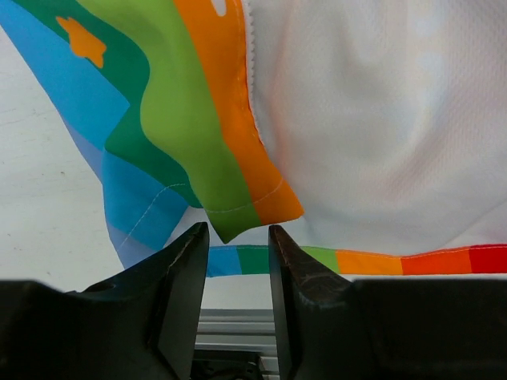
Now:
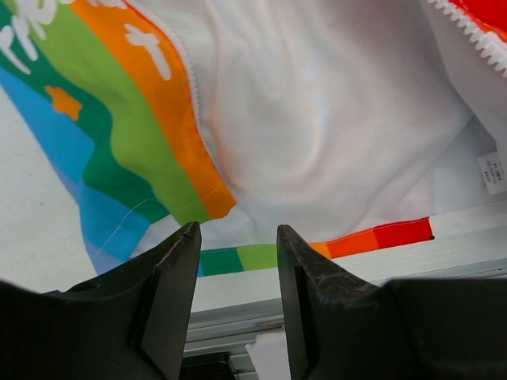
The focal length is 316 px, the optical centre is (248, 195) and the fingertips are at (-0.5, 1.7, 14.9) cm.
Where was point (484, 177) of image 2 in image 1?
out of view
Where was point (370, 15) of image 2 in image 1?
out of view
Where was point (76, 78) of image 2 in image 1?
[96, 6]
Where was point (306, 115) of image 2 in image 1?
[412, 90]
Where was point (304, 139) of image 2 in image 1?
[403, 124]
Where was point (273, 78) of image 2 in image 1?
[373, 30]
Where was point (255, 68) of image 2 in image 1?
[349, 13]
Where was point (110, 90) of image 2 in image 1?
[144, 24]
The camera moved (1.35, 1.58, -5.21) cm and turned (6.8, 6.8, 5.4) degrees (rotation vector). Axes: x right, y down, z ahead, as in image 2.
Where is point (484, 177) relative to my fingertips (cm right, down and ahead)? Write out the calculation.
In image 1: out of view, so can't triangulate
Estimated depth ≈ 22.1 cm
Right of the camera ≈ 16.7 cm
Down from the camera ≈ -1.3 cm
Offset = (right, down, depth) - fingertips = (16.7, -1.3, 22.1) - (-0.5, 1.7, 14.9) = (17.2, -3.0, 7.2) cm
Would closing now pinch that exact spot? no
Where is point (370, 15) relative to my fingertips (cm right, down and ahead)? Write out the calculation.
In image 1: out of view, so can't triangulate
Estimated depth ≈ 16.1 cm
Right of the camera ≈ 6.3 cm
Down from the camera ≈ -9.3 cm
Offset = (right, down, depth) - fingertips = (6.3, -9.3, 16.1) - (-0.5, 1.7, 14.9) = (6.8, -11.0, 1.2) cm
Would closing now pinch that exact spot? no
